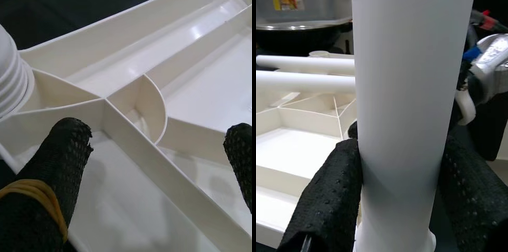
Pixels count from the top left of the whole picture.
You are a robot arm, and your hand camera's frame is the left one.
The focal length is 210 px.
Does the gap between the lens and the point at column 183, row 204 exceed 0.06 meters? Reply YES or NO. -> YES
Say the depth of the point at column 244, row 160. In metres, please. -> 0.081 meters
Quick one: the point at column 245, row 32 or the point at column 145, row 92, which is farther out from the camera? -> the point at column 245, row 32
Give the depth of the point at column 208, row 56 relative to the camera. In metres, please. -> 0.236 meters
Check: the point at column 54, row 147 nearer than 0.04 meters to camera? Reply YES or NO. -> NO
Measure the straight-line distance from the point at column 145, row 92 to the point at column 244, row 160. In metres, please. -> 0.097 meters
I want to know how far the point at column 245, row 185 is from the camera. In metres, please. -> 0.082 meters
